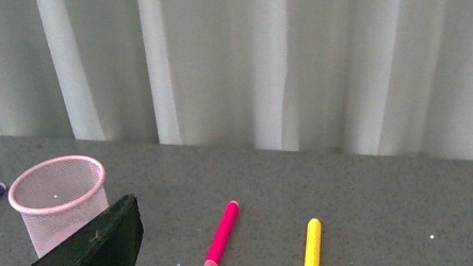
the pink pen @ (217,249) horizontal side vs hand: left
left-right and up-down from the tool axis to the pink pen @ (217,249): left: 6.9 centimetres; down: 28.6 centimetres
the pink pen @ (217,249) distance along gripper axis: 24.8 centimetres
